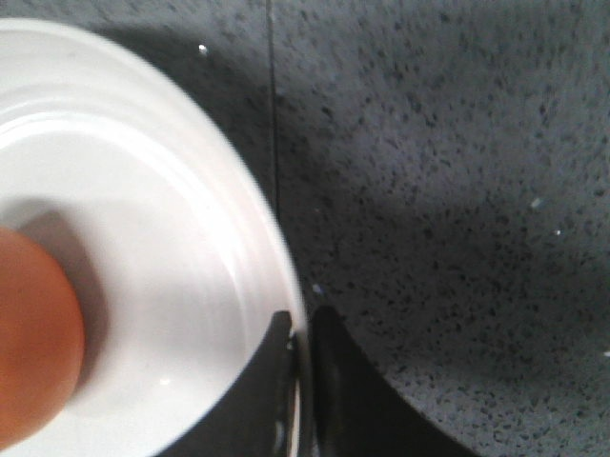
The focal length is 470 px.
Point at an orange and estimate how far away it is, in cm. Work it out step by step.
Pixel: (41, 318)
Edge pixels: (41, 248), (41, 427)
Size in the image = 427 − 248 = 179 px
Actual size ≈ 5.5 cm
Depth = focal length × actual size / size in the image = 470 × 5.5 / 179 = 14.4 cm
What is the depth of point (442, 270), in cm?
16.4
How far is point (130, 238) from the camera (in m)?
0.159
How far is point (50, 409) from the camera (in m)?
0.142
